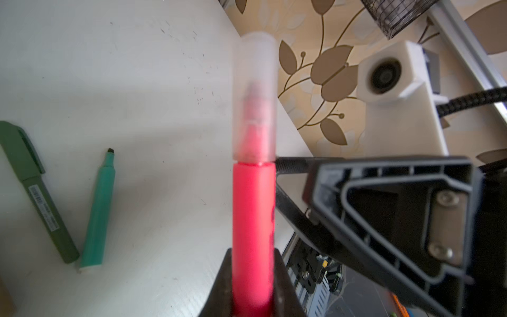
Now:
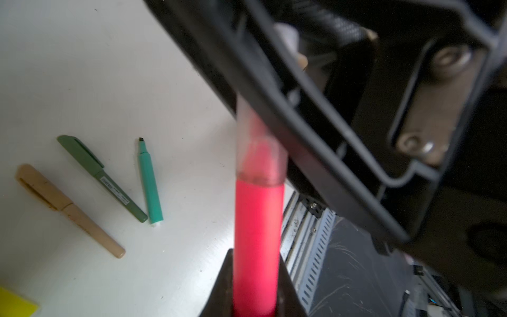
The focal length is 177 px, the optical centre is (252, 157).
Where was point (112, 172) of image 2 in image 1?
[52, 183]
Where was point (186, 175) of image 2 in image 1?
[154, 206]
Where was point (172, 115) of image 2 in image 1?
[159, 134]
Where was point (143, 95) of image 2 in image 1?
[131, 106]
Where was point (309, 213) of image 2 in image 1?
[299, 284]
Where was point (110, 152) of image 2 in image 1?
[62, 156]
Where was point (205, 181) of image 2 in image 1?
[177, 219]
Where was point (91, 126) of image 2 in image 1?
[51, 121]
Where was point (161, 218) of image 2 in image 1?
[98, 261]
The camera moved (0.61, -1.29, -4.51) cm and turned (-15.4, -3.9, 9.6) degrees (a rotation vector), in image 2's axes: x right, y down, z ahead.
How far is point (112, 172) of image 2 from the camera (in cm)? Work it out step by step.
Match in image 1: (52, 183)
Lens distortion: small
Corrected for the turn = (52, 183) rotated by (15.4, 3.9, -9.6) degrees = (85, 164)
Disparity in x = 85 − 112 = -27 px
Pixels from centre = 85 − 252 = -167 px
Depth = (focal length × move right − pixels from centre × move ahead) ÷ disparity = (177 × 0.61 − (-167) × (-4.51)) ÷ (-27) = (107.97 − 753.17) ÷ (-27) = -645.2 ÷ (-27) = 23.9 cm
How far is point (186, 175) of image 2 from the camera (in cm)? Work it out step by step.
Match in image 1: (154, 206)
Lens distortion: small
Corrected for the turn = (154, 206) rotated by (15.4, 3.9, -9.6) degrees = (178, 170)
Disparity in x = 178 − 186 = -8 px, too small to triangulate
Depth ≈ 28.3 cm
